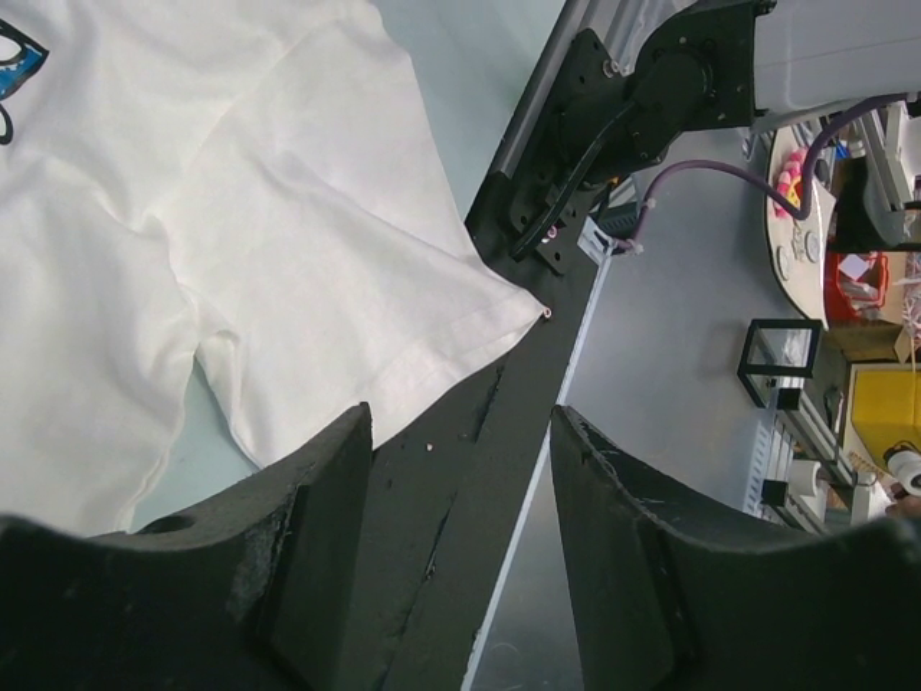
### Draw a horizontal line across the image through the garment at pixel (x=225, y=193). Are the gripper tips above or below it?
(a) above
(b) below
(b) below

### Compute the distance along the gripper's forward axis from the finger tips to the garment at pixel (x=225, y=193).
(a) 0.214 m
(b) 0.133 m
(b) 0.133 m

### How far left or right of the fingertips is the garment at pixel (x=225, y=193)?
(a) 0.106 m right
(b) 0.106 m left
(b) 0.106 m left

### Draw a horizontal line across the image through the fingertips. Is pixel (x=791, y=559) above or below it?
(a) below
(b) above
(a) below

